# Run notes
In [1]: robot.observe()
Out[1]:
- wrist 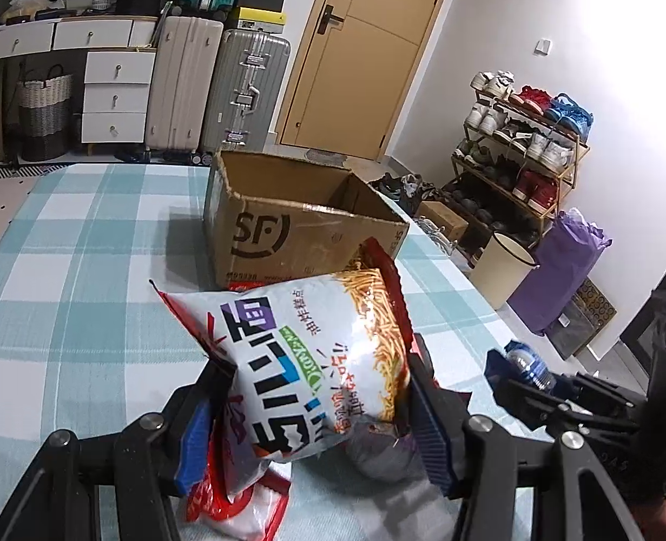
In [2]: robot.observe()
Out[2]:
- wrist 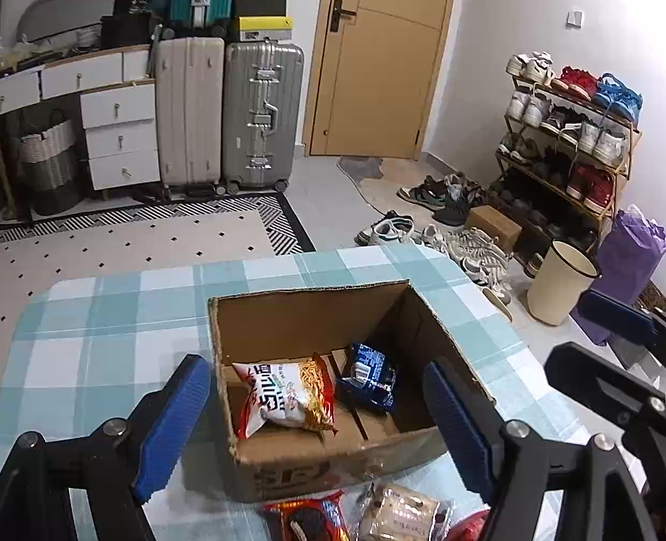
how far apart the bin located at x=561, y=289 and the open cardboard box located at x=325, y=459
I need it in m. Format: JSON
{"estimate_m": 1.26}
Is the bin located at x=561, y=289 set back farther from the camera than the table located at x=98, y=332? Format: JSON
{"estimate": true}
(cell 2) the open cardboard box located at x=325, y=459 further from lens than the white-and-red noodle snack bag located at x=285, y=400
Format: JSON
{"estimate": false}
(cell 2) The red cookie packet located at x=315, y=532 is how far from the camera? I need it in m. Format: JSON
{"estimate_m": 0.20}
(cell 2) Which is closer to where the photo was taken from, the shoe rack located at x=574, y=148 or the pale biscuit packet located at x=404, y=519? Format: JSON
{"estimate": "pale biscuit packet"}
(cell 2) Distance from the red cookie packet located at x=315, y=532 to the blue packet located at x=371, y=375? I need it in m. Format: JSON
{"estimate_m": 0.16}
